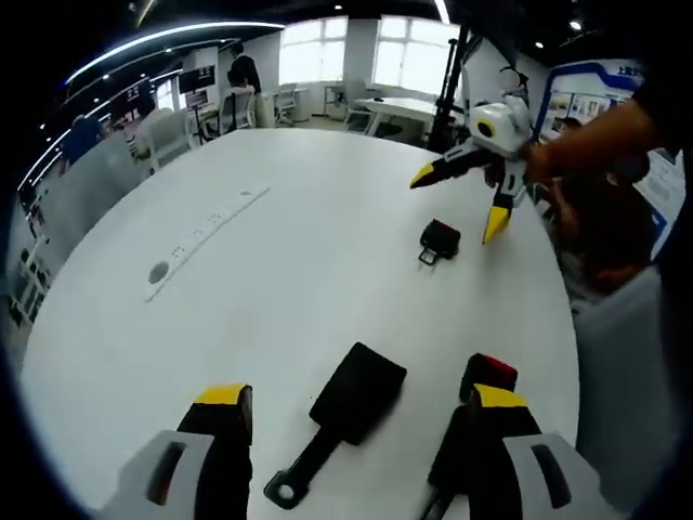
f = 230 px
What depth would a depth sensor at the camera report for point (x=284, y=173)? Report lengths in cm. 43.1cm
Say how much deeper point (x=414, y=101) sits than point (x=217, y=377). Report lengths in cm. 198.7cm
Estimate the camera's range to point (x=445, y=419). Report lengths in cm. 16.7cm
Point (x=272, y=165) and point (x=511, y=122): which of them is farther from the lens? point (x=272, y=165)
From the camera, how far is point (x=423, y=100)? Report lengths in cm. 297.0cm
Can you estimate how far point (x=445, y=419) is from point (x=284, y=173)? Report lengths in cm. 49.6cm
